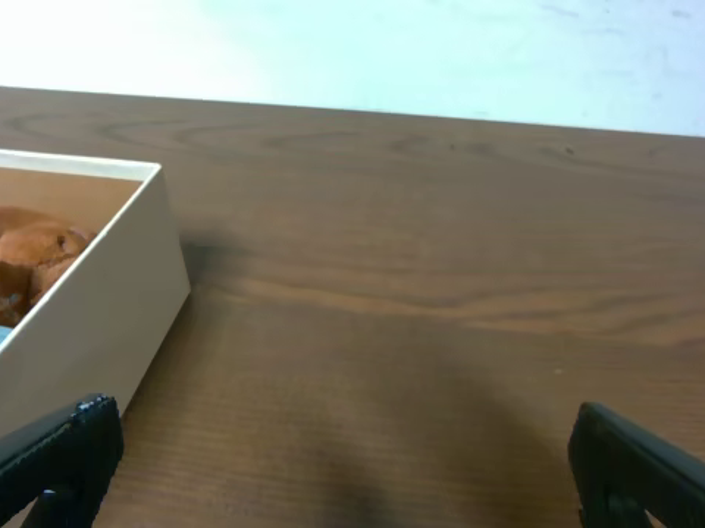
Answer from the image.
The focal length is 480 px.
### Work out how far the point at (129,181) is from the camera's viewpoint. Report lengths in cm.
Approximately 27.9 cm.

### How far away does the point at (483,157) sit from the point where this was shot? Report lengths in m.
Somewhere near 0.515 m.

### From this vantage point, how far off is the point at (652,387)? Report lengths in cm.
Roughly 29.3 cm from the viewpoint.

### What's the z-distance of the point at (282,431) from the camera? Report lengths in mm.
The camera is 261 mm from the point at (282,431).

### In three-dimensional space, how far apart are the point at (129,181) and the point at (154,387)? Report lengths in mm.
About 124 mm apart.

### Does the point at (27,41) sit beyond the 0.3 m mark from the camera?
yes

